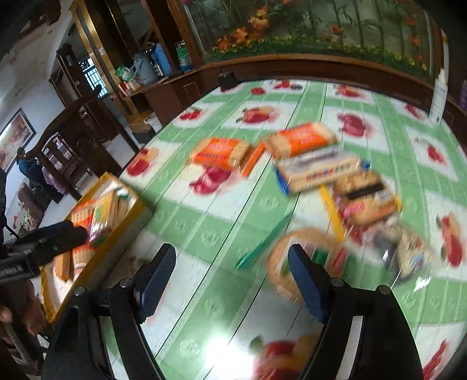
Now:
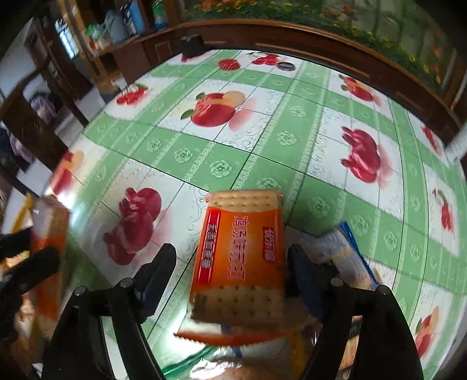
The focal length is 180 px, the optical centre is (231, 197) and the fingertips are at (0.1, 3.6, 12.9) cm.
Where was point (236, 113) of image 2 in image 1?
[270, 115]
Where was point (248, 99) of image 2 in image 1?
[276, 108]
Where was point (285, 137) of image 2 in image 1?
[302, 122]
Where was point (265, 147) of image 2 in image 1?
[292, 127]
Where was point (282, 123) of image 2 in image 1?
[299, 116]
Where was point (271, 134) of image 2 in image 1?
[294, 122]
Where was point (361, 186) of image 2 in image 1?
[353, 139]
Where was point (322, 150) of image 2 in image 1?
[325, 125]
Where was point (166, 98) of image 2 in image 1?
[221, 113]
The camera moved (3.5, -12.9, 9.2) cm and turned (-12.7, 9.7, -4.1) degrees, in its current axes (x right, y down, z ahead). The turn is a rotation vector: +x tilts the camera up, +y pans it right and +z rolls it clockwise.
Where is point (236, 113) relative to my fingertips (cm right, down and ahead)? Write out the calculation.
Match in image 1: (270, 115)
Lens distortion: too large to triangulate
Estimated depth: about 21.3 cm
Right of the camera: about 0.7 cm
Down from the camera: about -10.8 cm
From the fingertips = (right, down, depth) - fingertips = (0.7, -10.8, 21.3) - (0.1, 3.6, 12.9) = (0.6, -14.4, 8.4) cm
Is that point where the fingertips would close? no
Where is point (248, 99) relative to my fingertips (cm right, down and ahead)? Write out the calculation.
Match in image 1: (276, 108)
Lens distortion: too large to triangulate
Estimated depth: about 22.5 cm
Right of the camera: about 2.4 cm
Down from the camera: about -13.7 cm
From the fingertips = (right, down, depth) - fingertips = (2.4, -13.7, 22.5) - (0.1, 3.6, 12.9) = (2.3, -17.3, 9.6) cm
Is that point where the fingertips would close? no
